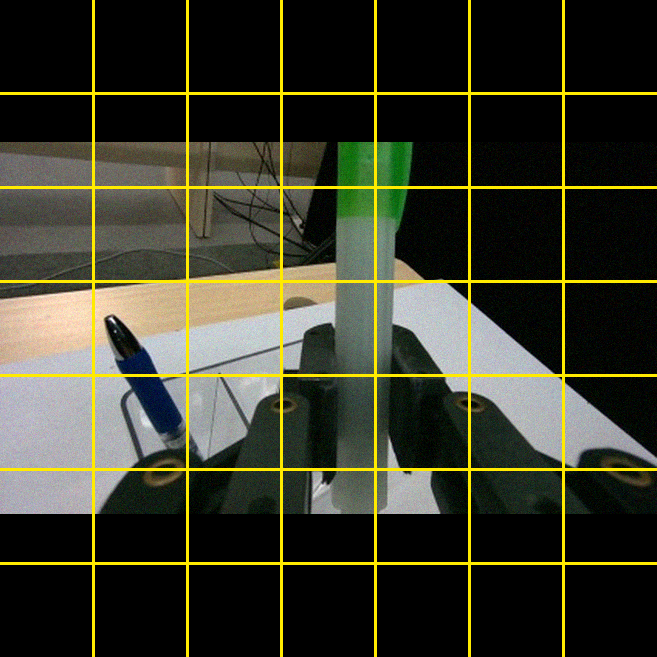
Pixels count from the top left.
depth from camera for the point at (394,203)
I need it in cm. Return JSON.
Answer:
{"answer_cm": 8.3}
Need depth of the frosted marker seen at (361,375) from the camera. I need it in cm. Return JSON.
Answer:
{"answer_cm": 8.4}
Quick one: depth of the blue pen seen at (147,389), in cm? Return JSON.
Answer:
{"answer_cm": 13.4}
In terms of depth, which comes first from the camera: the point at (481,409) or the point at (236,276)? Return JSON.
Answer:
{"answer": "point at (481,409)"}
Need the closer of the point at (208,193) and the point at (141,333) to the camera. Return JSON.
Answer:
{"answer": "point at (141,333)"}
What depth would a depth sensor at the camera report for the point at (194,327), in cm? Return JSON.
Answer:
{"answer_cm": 34.0}
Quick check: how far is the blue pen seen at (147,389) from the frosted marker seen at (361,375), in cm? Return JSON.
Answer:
{"answer_cm": 9.5}
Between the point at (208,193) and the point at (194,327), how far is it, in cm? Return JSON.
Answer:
{"answer_cm": 138.4}
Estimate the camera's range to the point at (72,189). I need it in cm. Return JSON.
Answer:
{"answer_cm": 163.9}
